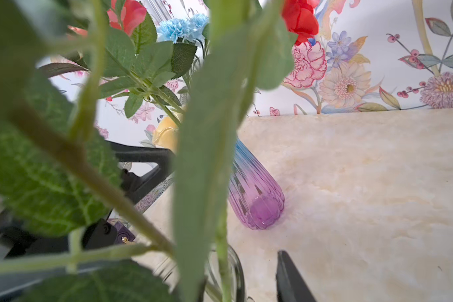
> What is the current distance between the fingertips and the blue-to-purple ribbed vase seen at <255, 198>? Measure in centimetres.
32.8 cm
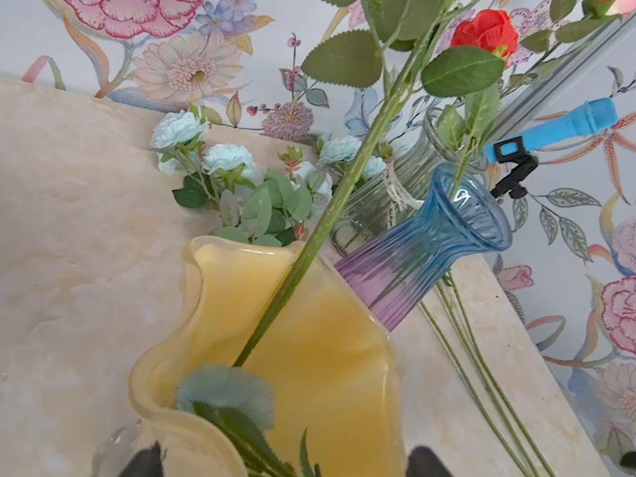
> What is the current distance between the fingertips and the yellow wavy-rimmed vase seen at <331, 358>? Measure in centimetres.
15.8 cm
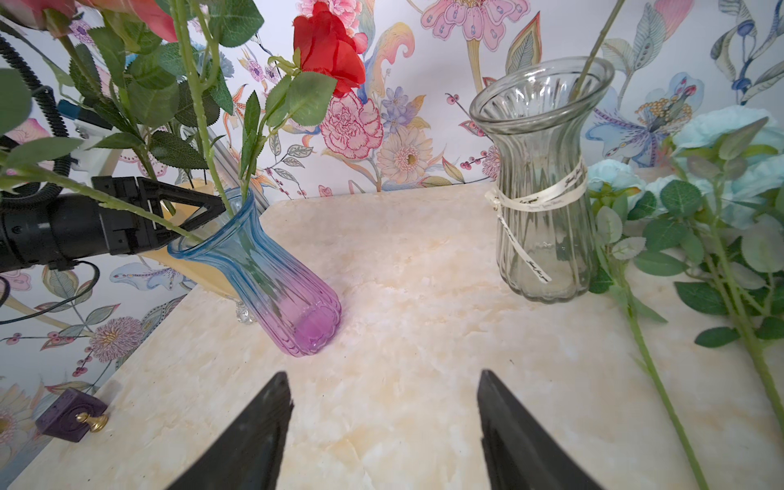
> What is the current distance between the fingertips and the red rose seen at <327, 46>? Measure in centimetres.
25.1 cm
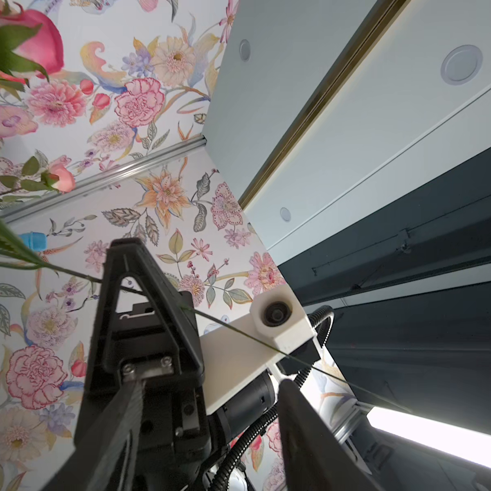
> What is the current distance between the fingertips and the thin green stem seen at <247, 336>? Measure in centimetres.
8.8 cm
